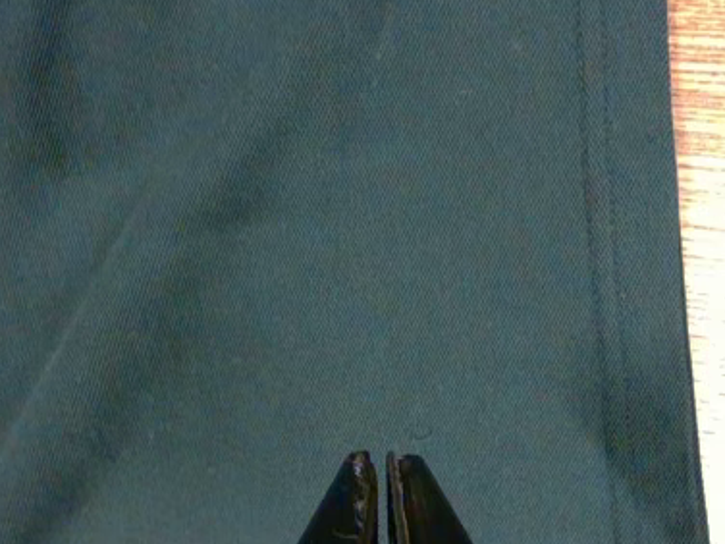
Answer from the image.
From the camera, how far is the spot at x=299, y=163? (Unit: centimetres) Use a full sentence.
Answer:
The distance between the camera and the spot at x=299, y=163 comes out to 15.6 cm.
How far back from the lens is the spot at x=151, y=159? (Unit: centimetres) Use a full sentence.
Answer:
The camera depth at the spot at x=151, y=159 is 16.3 cm.
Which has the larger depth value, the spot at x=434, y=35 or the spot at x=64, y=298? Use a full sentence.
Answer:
Of the spot at x=434, y=35 and the spot at x=64, y=298, the one sitting further away is the spot at x=64, y=298.
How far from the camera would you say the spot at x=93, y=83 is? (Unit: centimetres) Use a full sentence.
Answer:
Relative to the camera, the spot at x=93, y=83 sits at a depth of 16.3 cm.
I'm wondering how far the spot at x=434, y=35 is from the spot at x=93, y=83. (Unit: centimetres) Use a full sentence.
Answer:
As the crow flies, the spot at x=93, y=83 to the spot at x=434, y=35 is 8.9 cm.
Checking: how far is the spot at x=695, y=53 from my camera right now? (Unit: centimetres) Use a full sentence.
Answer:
In camera coordinates, the spot at x=695, y=53 has a depth of 13.4 cm.
